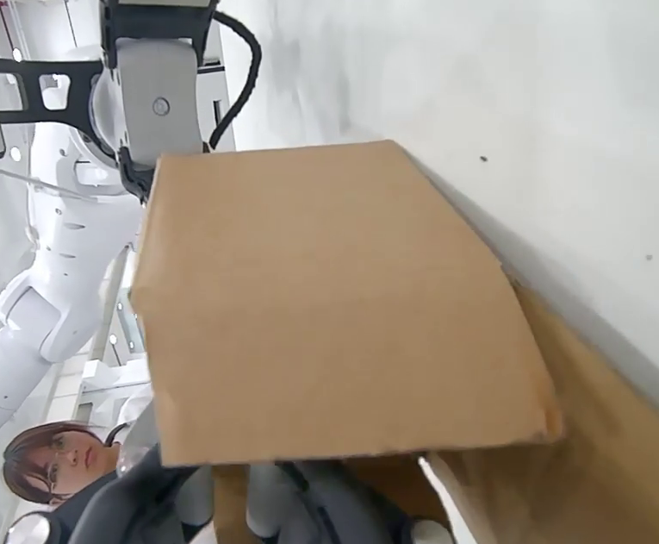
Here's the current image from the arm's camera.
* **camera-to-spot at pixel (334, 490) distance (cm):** 7.1
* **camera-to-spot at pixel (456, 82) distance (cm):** 11.1
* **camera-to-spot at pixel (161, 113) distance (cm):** 19.3
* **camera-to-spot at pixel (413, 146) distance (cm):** 13.7
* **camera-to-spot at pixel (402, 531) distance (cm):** 6.9
